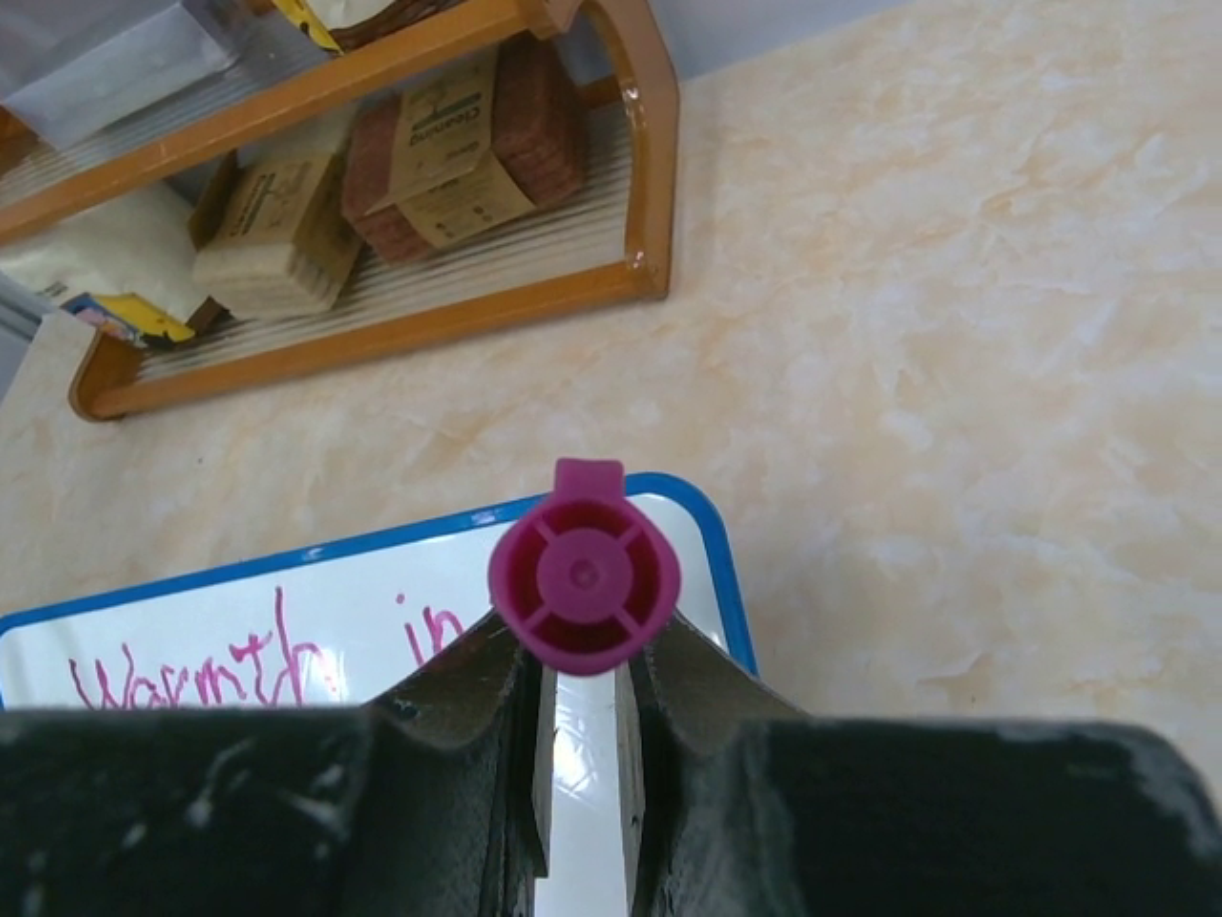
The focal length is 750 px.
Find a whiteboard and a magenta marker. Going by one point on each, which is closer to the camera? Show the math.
Whiteboard: at (325, 621), depth ≈ 24.1 cm
Magenta marker: at (583, 577), depth ≈ 7.2 cm
Depths: 7.2 < 24.1
Closer: magenta marker
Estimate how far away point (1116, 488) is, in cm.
28.1
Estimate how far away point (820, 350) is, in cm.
36.2
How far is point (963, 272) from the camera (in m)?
0.349
